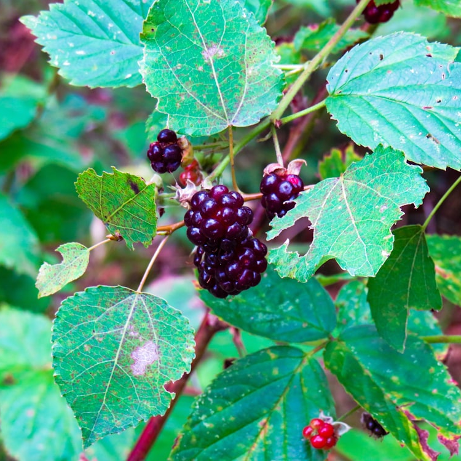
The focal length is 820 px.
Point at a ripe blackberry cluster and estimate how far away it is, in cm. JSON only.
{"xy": [224, 241], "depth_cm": 20.3}
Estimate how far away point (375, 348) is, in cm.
25.3
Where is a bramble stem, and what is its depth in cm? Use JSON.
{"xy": [444, 198], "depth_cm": 23.9}
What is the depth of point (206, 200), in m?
0.198
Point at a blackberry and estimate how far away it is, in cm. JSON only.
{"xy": [279, 193], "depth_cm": 20.8}
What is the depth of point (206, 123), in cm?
21.3
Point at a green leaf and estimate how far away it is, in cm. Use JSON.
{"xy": [422, 104], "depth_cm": 21.0}
